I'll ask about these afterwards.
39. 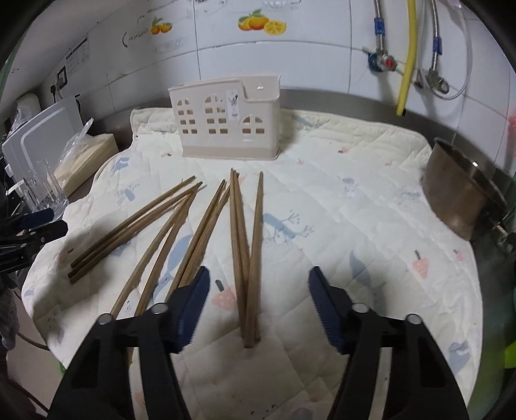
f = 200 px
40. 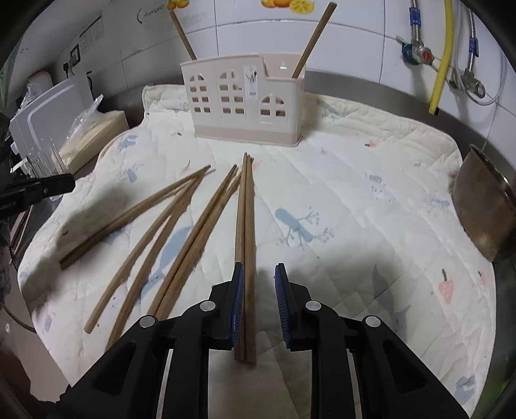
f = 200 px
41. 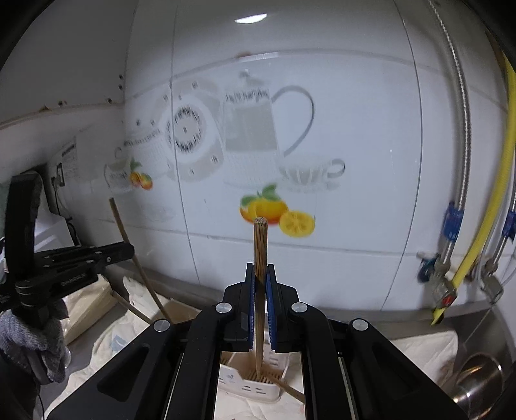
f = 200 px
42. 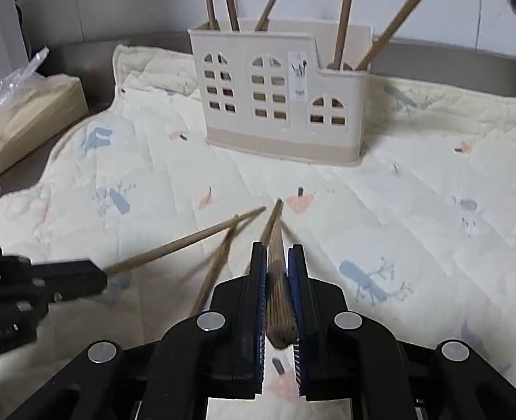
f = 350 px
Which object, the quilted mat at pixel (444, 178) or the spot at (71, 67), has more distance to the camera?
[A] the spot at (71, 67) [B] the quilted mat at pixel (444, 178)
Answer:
[A] the spot at (71, 67)
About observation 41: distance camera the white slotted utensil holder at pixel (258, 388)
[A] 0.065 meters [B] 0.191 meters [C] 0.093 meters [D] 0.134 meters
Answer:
[B] 0.191 meters
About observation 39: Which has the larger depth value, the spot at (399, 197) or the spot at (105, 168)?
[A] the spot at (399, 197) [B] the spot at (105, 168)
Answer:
[B] the spot at (105, 168)
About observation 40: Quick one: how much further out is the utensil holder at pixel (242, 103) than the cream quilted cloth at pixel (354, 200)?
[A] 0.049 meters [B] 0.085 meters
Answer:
[A] 0.049 meters
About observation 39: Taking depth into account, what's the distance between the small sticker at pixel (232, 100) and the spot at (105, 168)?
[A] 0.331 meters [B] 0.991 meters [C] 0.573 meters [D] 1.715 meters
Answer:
[A] 0.331 meters
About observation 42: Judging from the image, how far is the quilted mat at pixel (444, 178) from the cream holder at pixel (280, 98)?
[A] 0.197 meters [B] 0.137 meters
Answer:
[A] 0.197 meters
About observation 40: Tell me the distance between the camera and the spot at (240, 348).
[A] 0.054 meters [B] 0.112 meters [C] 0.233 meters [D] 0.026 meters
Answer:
[B] 0.112 meters
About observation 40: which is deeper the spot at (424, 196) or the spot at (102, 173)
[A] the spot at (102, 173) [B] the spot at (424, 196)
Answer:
[A] the spot at (102, 173)
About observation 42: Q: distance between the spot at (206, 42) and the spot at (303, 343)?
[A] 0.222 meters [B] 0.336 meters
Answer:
[B] 0.336 meters
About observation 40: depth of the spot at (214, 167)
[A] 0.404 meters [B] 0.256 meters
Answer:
[B] 0.256 meters
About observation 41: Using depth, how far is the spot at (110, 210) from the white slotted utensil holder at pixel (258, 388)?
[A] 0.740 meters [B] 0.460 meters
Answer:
[B] 0.460 meters
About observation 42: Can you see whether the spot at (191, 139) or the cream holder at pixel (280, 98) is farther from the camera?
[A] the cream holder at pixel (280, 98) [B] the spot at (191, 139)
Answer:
[B] the spot at (191, 139)
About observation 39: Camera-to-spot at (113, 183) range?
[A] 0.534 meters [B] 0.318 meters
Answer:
[B] 0.318 meters
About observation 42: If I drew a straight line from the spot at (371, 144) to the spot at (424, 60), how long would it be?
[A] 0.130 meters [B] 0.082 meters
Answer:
[A] 0.130 meters
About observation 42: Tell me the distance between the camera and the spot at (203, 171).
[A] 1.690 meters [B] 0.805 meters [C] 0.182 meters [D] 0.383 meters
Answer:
[D] 0.383 meters
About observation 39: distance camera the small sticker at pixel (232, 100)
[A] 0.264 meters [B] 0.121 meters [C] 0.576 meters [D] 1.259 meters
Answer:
[A] 0.264 meters
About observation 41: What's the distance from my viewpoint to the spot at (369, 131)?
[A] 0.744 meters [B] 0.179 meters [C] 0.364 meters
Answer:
[B] 0.179 meters
